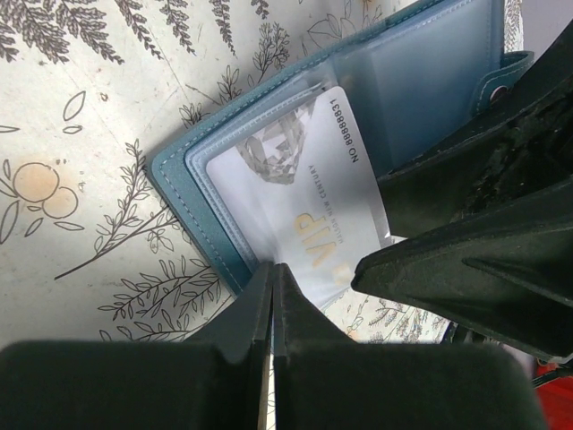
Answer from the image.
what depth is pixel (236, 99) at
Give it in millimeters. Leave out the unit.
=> 126
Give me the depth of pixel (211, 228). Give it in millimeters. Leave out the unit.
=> 128
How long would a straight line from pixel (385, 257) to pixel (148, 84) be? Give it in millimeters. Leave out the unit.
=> 90
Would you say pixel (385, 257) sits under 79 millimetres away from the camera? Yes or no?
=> no
